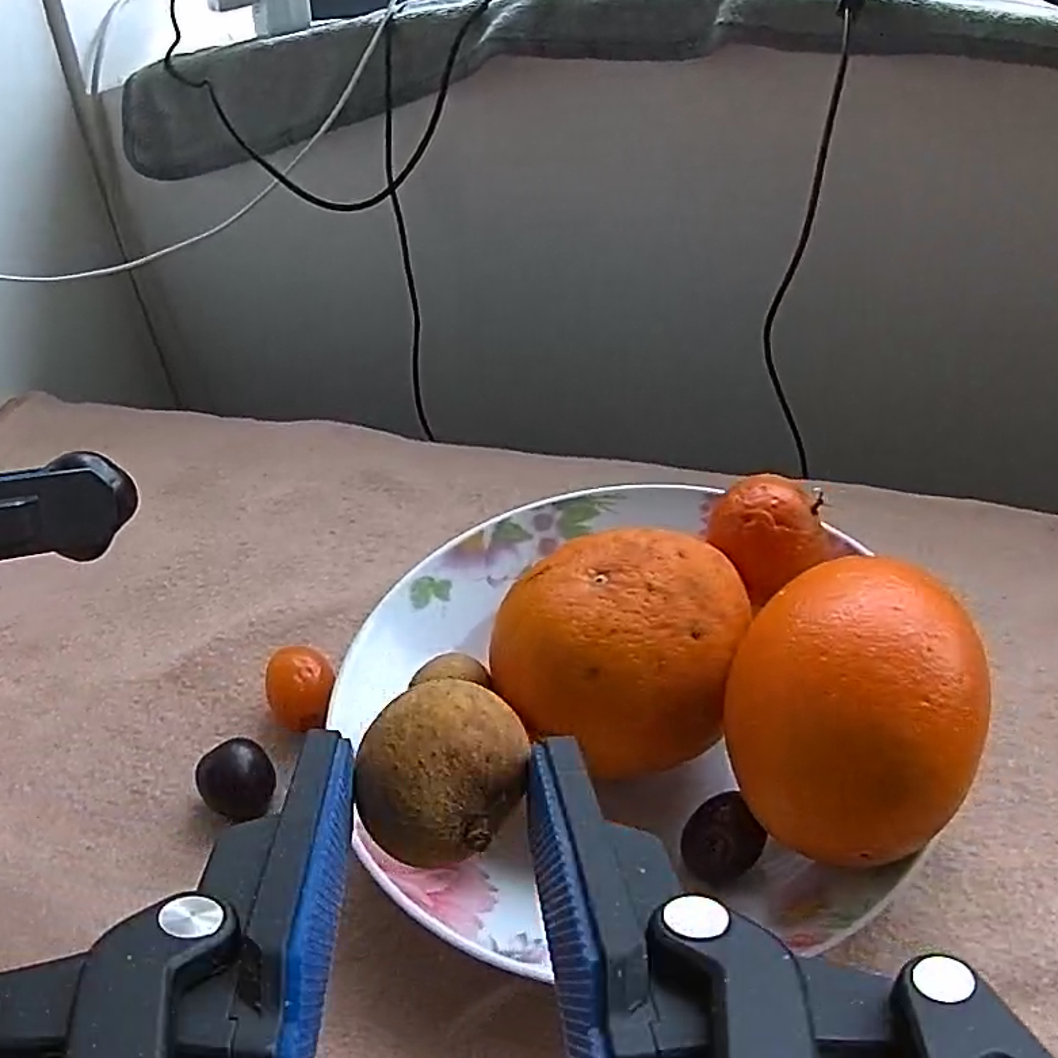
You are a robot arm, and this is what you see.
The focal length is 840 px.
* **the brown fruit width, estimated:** 2.9 cm
